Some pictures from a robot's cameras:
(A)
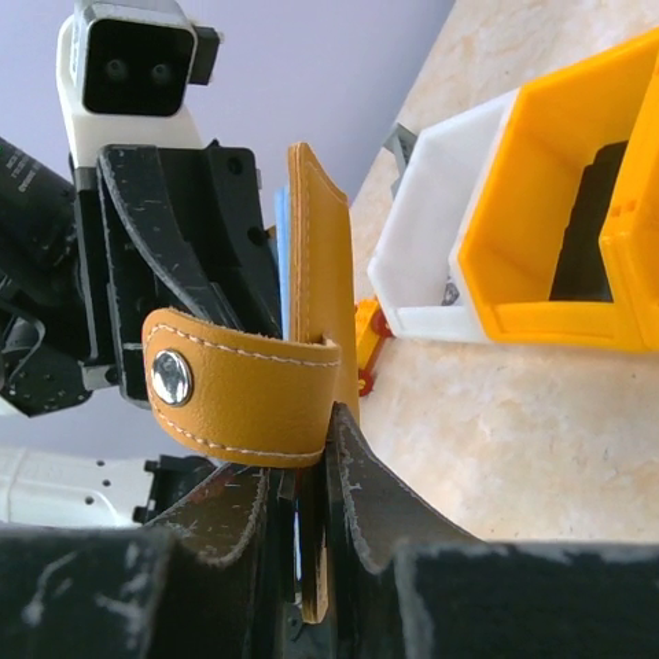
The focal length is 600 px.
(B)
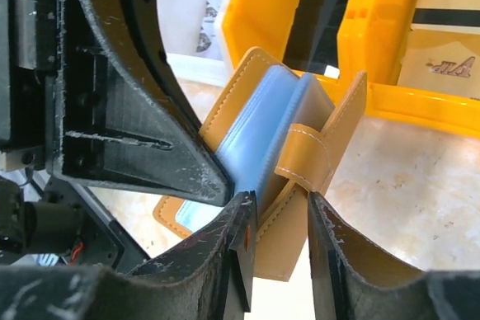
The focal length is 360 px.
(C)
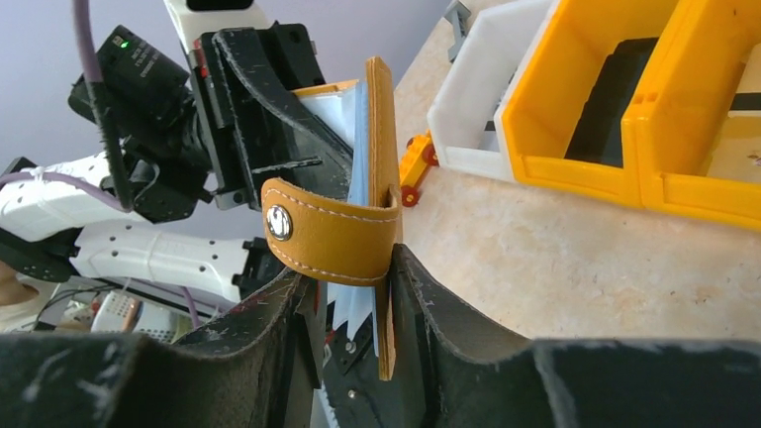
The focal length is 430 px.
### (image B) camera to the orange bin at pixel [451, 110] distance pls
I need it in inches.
9.4 inches

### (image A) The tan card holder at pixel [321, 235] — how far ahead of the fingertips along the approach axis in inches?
0.7 inches

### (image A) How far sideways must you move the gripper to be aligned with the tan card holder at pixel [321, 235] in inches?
right: 0.1 inches

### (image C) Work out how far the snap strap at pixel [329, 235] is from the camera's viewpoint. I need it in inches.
4.2 inches

